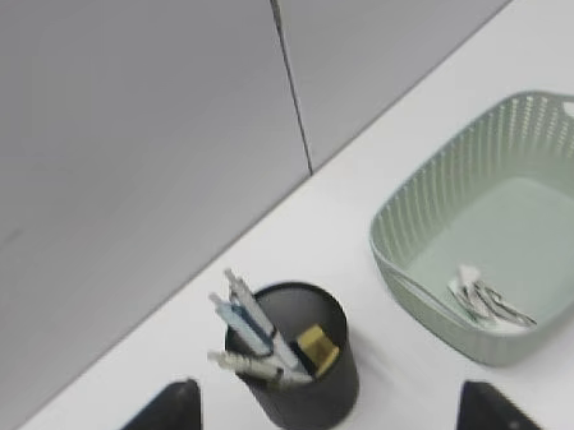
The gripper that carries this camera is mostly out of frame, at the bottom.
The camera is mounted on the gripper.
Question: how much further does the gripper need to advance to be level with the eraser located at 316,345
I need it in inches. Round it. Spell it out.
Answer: Eleven inches

